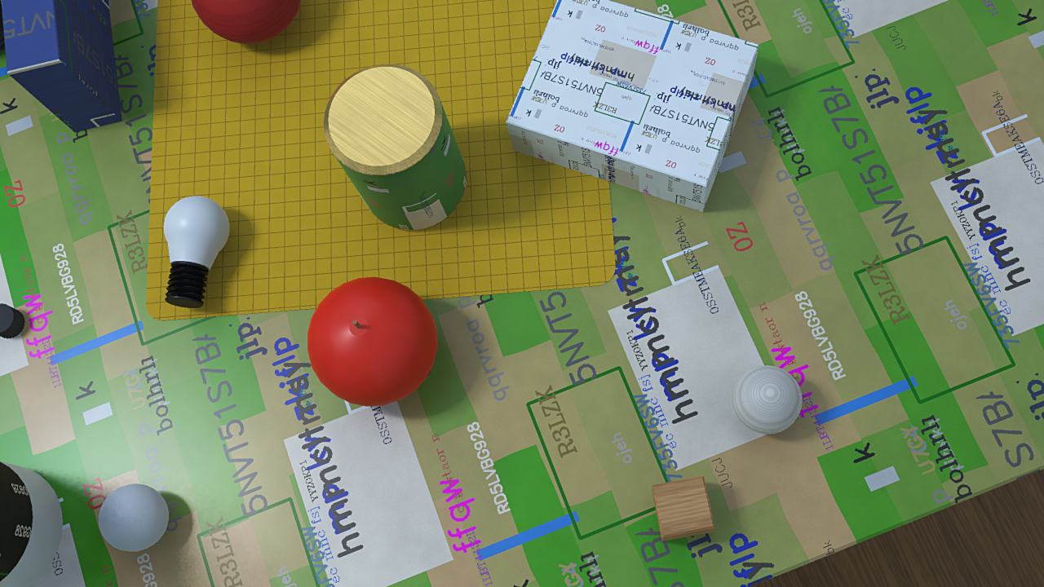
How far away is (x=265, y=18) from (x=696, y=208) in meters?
0.325

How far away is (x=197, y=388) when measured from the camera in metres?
0.795

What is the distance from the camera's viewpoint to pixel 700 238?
789 millimetres

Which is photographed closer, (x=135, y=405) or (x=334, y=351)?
(x=334, y=351)

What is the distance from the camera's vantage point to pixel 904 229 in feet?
2.547

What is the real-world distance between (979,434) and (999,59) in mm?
260

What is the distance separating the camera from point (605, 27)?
0.785 meters

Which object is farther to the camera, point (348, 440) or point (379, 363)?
point (348, 440)

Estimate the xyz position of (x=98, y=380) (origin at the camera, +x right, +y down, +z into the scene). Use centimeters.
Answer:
(-29.0, 5.9, 80.4)

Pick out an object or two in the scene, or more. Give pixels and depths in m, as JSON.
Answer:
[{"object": "can", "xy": [396, 145], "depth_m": 0.708}, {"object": "bulb", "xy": [192, 247], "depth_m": 0.784}]

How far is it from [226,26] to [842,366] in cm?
47.7

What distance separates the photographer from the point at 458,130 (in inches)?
32.59

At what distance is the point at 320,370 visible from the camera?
2.388 ft

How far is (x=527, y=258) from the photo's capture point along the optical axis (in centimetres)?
79.6

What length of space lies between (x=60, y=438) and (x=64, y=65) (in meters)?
0.249

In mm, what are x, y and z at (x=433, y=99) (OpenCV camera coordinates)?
(-54, -119, 715)

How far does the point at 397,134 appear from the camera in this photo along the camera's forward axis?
710 millimetres

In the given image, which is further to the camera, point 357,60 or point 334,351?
point 357,60
